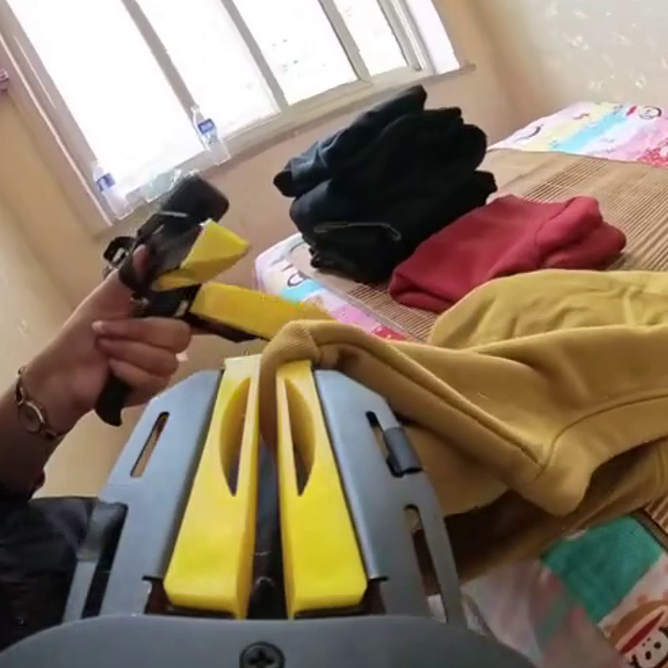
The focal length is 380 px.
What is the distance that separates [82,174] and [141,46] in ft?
2.152

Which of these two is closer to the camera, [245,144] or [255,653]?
[255,653]

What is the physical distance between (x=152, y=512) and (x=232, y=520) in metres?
0.016

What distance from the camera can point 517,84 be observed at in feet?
5.604

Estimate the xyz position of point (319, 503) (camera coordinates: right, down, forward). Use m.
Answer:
(-0.002, 0.034, 0.072)

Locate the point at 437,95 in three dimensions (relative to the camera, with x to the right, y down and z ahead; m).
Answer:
(0.542, -1.154, 1.668)

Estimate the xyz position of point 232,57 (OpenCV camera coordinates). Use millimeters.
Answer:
(-401, -1273, 1459)

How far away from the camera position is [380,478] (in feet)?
0.259

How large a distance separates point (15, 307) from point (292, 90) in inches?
59.23

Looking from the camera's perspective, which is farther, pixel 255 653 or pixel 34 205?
pixel 34 205

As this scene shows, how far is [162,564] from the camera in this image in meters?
0.056

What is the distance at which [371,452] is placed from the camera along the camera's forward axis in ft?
0.278

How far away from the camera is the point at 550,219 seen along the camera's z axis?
1.772 ft

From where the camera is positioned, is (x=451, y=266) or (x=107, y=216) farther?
(x=107, y=216)

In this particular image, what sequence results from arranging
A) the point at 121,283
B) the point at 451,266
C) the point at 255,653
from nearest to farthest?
the point at 255,653 → the point at 121,283 → the point at 451,266

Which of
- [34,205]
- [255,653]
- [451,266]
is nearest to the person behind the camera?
[255,653]

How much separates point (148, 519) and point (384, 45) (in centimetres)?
231.5

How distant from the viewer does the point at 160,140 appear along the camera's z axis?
144.4cm

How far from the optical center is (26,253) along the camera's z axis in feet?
3.867

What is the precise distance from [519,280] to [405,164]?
36.1 cm

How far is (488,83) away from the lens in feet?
5.630

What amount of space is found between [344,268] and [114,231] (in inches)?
44.18

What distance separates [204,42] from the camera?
4.561ft
